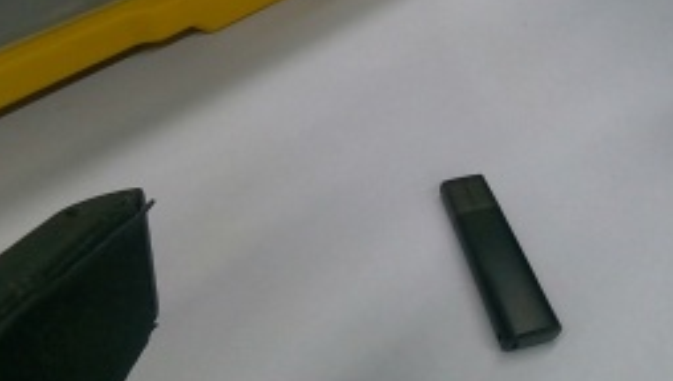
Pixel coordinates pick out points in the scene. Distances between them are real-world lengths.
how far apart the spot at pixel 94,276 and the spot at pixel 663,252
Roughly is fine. 176 mm
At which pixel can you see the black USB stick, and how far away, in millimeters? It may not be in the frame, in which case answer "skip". 496,260, 175 mm
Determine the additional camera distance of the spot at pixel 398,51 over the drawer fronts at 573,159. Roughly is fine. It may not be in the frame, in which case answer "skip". skip
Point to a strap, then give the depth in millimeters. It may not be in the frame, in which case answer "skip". skip
